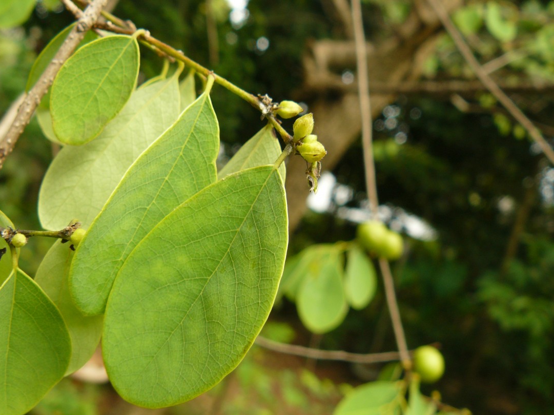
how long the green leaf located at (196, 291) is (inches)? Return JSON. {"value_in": 2.1}
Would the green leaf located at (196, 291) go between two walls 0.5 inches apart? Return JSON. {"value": false}
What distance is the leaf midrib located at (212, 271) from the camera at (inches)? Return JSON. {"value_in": 4.2}
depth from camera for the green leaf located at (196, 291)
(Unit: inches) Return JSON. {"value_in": 4.1}
